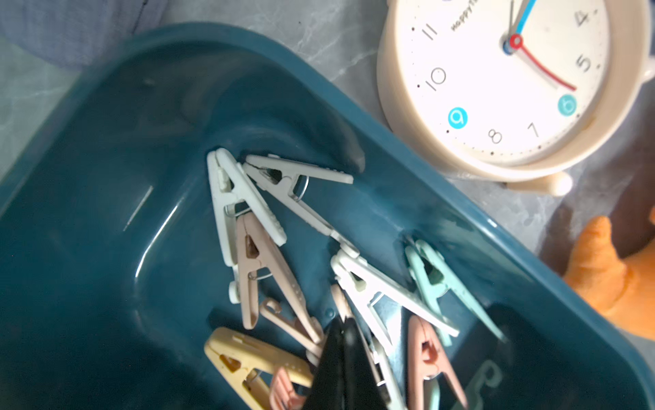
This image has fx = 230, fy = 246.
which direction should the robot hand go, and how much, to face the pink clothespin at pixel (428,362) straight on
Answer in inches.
2.0 inches right / 1.8 inches down
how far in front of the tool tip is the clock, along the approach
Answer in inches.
2.4 inches
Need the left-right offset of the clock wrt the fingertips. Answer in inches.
3.2 inches right
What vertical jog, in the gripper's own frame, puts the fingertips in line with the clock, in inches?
3.4 inches up
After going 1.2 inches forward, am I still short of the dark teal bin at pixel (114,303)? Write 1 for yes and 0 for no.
0
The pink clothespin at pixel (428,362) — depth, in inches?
5.1 inches
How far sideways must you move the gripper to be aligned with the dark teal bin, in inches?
4.3 inches left
